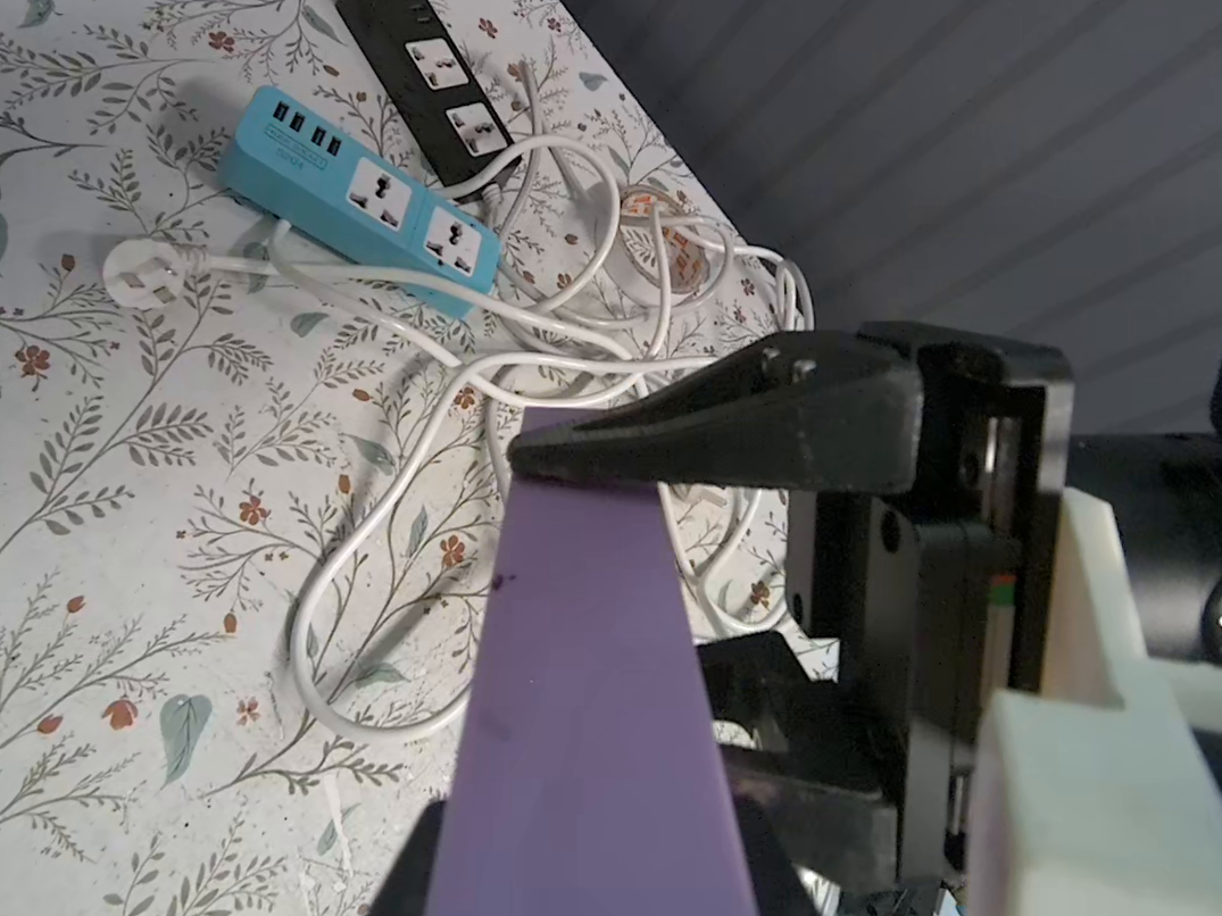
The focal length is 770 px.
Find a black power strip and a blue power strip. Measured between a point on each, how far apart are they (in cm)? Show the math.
Black power strip: pixel (452, 118), depth ≈ 50.5 cm
Blue power strip: pixel (301, 171), depth ≈ 41.3 cm
Gap across the image ≈ 8.8 cm
Depth gap = 50.5 - 41.3 = 9.2 cm
Straight-line distance = √(gap across the image² + depth gap²) = √(8.8² + 9.2²) = 12.7 cm
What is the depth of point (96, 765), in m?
0.307
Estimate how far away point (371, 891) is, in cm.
7.7
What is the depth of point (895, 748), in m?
0.153
